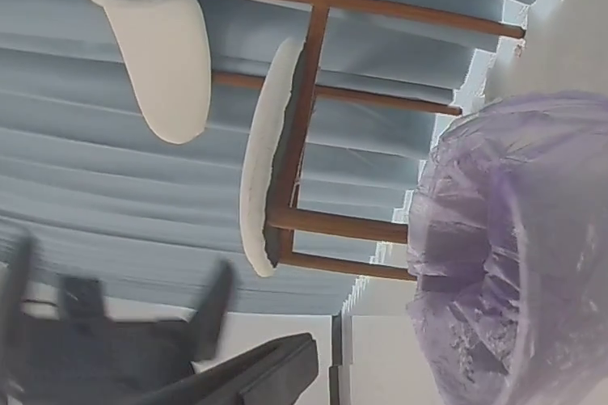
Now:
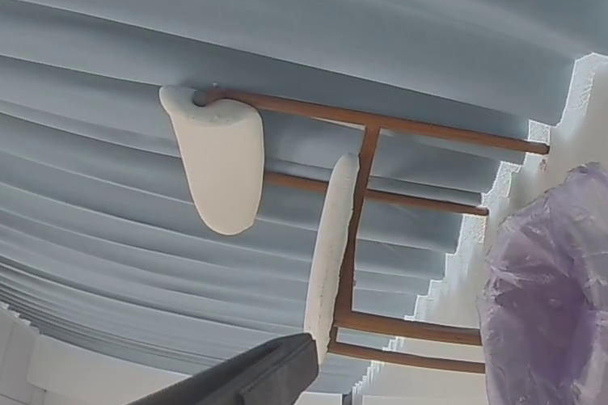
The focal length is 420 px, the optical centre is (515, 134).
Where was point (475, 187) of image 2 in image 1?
[446, 82]
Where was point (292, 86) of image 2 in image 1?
out of view
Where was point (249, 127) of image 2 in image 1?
[185, 14]
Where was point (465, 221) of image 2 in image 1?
[437, 122]
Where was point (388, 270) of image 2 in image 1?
[358, 181]
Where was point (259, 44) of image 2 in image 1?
out of view
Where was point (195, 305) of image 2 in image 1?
[167, 230]
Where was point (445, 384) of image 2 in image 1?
hidden
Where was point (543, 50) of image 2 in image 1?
out of view
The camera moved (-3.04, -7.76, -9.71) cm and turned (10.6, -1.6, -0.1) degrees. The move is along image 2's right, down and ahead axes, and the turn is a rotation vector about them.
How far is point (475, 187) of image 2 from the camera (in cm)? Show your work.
Match in image 1: (446, 82)
Lens distortion: small
Corrected for the turn = (446, 82) rotated by (-10.6, 1.6, 0.1) degrees = (458, 160)
Shift in y = 160 - 187 = -27 px
Pixels from centre = 160 - 134 = 26 px
Depth = (focal length * move down - pixels from centre * move ahead) / shift = (420 * (-7.76) - 26 * (-9.71)) / (-27) = (-3259.2 - (-252.46)) / (-27) = -3006.74 / (-27) = 111.4 cm
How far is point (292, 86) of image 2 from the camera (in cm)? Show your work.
Match in image 1: out of view, so can't triangulate
Depth by eye ≈ 73.0 cm
